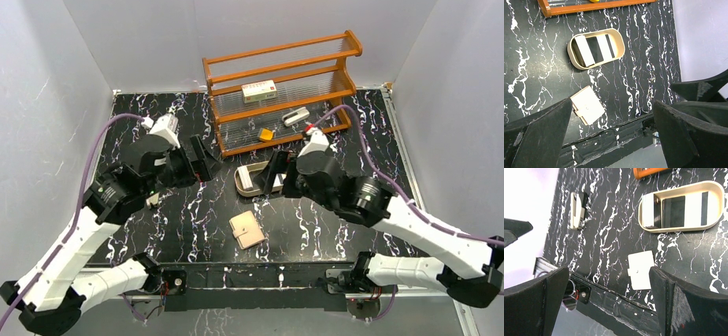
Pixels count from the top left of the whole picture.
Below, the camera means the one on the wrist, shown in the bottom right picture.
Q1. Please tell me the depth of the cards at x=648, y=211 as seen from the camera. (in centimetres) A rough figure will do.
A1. about 35 cm

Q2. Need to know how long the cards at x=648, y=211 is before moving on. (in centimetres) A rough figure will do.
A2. about 9 cm

